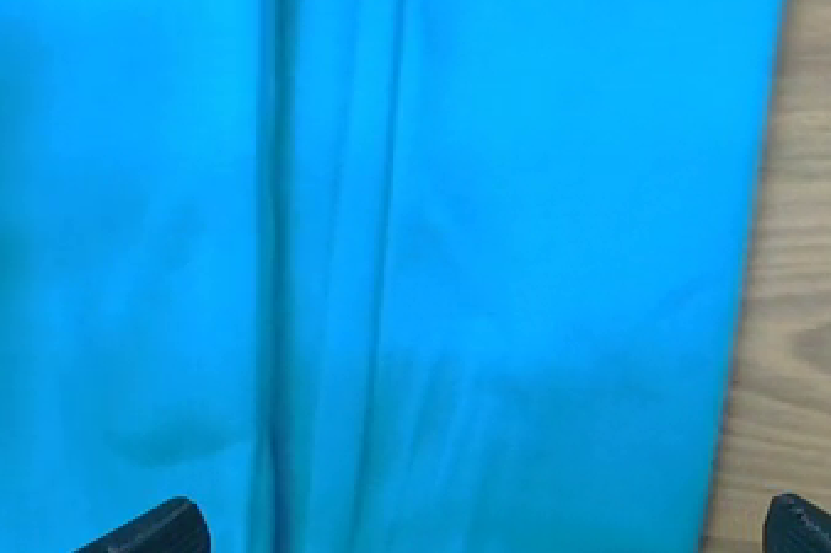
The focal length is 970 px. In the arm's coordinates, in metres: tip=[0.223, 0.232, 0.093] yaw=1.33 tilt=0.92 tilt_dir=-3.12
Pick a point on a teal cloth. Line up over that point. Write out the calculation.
Teal cloth: at (350, 114)
Going straight down, the gripper lands at: (597, 482)
Offset right in the image ≈ -0.058 m
Offset up in the image ≈ 0.089 m
Image right, in the arm's axes = (cos(yaw), sin(yaw)) = (cos(1.33), sin(1.33)) = (0.238, 0.971)
Image up, in the arm's axes = (-sin(yaw), cos(yaw)) = (-0.971, 0.238)
Move = offset right × image right + offset up × image up = -0.058 × (0.238, 0.971) + 0.089 × (-0.971, 0.238) = (-0.100, -0.035) m
Target = tip + move = (0.223, 0.232) + (-0.100, -0.035) = (0.123, 0.197) m
Distance to move = √((-0.100)² + (-0.035)²) = 0.106 m
Lined up before moving (within 0.02 m)? 0.106 ≥ 0.02, so no
